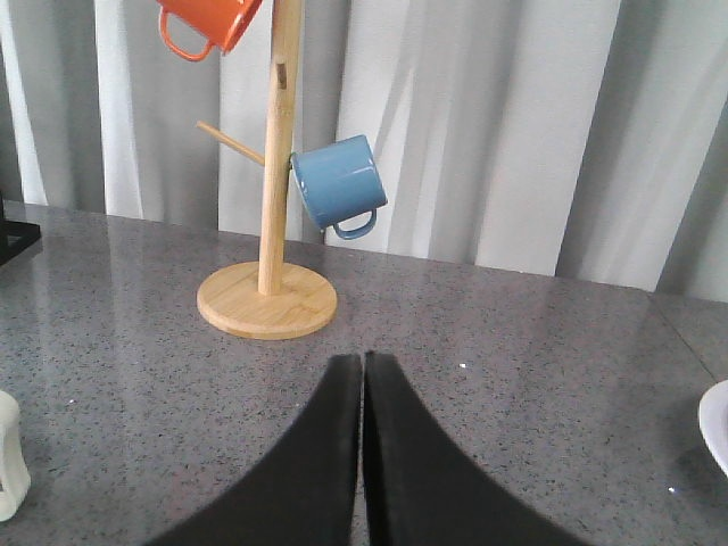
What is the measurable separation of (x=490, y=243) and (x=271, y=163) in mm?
307

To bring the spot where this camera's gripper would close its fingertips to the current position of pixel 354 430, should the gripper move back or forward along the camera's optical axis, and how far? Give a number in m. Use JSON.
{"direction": "back", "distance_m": 0.029}

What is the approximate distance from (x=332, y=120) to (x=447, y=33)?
0.16m

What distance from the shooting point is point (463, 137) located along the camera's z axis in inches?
24.49

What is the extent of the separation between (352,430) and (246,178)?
0.63m

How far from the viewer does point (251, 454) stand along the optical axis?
36.8 cm

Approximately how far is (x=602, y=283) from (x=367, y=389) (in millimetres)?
641

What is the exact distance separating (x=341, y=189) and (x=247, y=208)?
26.6 cm

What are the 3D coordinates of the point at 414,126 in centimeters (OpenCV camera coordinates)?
(5.0, -14.6, 60.6)

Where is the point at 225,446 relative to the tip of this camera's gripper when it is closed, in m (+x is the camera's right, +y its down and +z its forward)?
(-0.095, 0.091, 0.254)

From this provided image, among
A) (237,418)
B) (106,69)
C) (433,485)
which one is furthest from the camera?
(106,69)

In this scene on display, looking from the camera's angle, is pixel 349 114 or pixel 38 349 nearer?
pixel 38 349

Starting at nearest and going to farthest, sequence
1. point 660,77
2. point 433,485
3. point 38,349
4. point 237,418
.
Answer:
1. point 433,485
2. point 237,418
3. point 38,349
4. point 660,77

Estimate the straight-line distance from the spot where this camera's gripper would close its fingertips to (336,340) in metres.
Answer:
0.38

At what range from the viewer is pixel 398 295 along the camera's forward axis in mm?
589

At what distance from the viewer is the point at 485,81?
59.8cm

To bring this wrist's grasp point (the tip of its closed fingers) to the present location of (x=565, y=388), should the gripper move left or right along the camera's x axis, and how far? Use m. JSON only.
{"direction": "right", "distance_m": 0.167}

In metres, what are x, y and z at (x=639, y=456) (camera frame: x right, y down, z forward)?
(0.199, 0.143, 0.411)

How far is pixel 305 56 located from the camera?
609 millimetres

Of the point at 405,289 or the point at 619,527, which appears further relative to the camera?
the point at 405,289

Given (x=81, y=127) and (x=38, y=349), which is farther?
(x=81, y=127)

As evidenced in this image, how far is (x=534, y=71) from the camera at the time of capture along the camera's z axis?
22.56 inches

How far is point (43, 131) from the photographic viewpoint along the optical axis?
2.150ft

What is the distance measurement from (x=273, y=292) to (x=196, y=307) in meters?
0.07

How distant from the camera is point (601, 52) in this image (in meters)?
0.55

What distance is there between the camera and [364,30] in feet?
1.88

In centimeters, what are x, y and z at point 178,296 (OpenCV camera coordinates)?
(-18.2, 3.3, 53.4)
